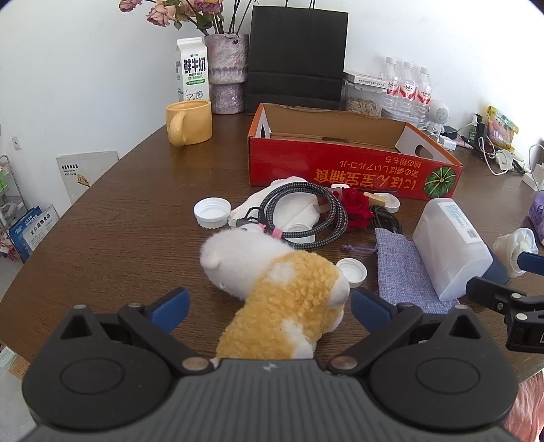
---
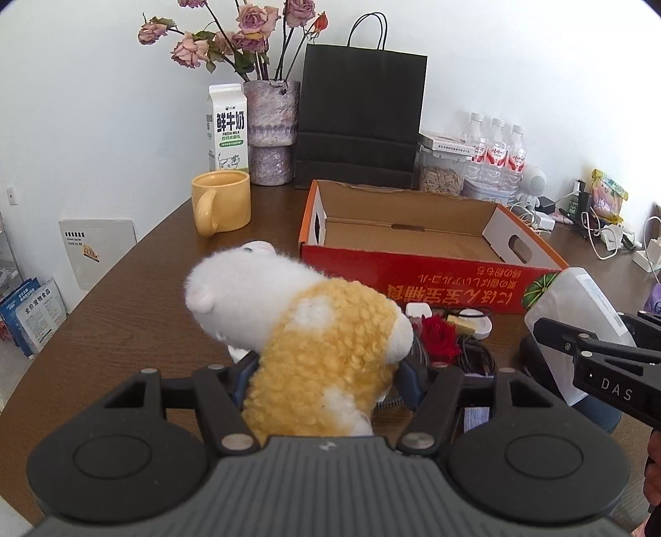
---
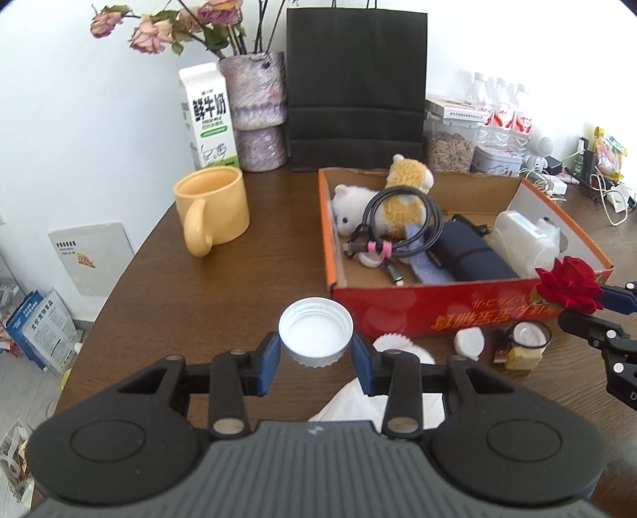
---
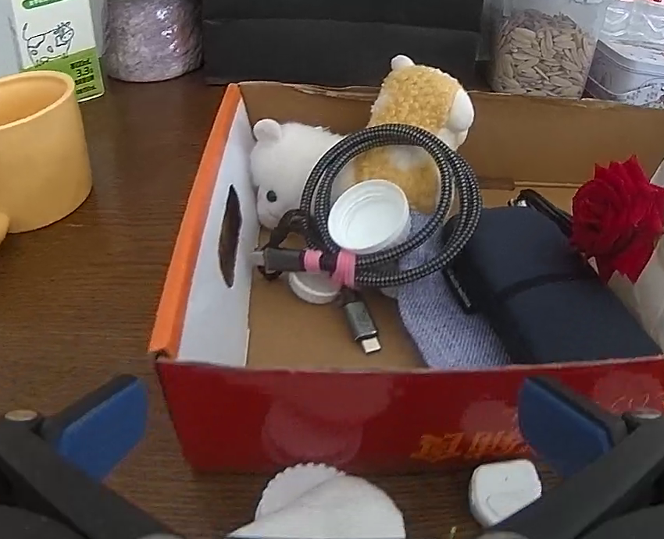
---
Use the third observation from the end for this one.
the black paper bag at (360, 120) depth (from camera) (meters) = 0.58
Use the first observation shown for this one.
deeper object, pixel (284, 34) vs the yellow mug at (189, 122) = pixel (284, 34)
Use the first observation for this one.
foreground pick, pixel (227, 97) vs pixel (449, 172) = pixel (449, 172)
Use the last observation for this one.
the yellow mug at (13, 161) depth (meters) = 0.31
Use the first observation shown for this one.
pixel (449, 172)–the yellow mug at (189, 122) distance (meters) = 0.46
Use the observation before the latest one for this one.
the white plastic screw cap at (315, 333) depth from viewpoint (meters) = 0.15
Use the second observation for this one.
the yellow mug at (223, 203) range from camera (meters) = 0.43
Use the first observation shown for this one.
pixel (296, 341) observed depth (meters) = 0.13
